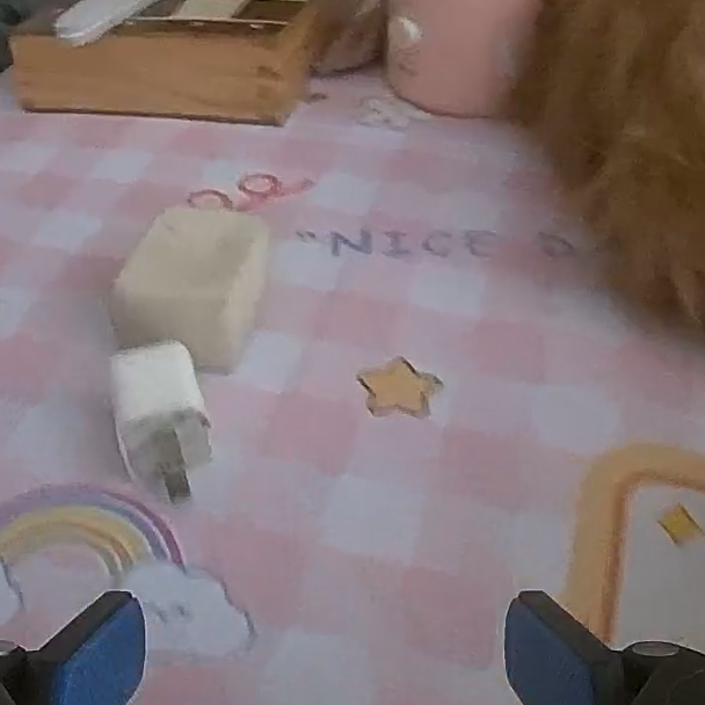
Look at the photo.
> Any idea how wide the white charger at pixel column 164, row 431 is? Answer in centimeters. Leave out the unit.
2.6
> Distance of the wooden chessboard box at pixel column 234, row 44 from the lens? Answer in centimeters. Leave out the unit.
38.2
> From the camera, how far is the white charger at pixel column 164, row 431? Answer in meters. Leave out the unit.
0.242
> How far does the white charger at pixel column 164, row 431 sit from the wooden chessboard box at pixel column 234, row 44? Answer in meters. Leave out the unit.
0.224
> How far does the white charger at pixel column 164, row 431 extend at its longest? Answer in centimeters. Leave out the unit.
4.7
